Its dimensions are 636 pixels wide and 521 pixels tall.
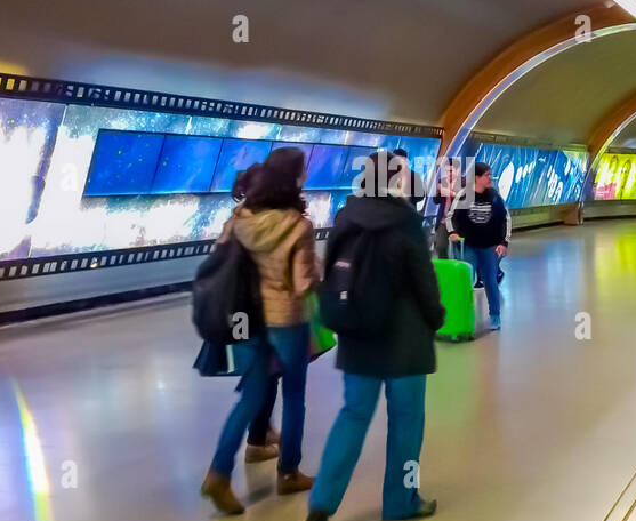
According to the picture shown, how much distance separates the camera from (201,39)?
13.2m

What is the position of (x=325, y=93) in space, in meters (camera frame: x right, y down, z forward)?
(0.15, -2.78, 16.77)

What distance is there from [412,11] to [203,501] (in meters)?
12.2

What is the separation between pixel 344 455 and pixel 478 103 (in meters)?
17.3

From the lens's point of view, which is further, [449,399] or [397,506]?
[449,399]

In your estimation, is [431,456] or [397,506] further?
[431,456]

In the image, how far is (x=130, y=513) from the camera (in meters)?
5.36

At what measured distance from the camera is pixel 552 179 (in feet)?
100

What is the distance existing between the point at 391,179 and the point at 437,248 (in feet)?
32.9

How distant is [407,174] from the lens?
5215 mm

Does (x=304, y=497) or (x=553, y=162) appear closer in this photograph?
(x=304, y=497)

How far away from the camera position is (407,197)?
5.11 m

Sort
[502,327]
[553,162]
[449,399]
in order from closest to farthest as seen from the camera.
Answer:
[449,399]
[502,327]
[553,162]

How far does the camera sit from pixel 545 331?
11.0 meters

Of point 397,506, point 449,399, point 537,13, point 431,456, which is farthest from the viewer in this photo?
point 537,13

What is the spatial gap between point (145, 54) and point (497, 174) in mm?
14375

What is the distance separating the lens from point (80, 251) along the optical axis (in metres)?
13.0

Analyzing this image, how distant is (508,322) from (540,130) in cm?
1688

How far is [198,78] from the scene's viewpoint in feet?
45.1

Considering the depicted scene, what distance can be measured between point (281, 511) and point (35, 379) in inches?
165

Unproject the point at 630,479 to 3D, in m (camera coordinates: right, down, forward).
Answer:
(1.81, 1.27, 5.74)

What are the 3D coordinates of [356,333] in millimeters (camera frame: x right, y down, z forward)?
(193, 346, 4859)

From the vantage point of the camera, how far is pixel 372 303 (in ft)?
15.7
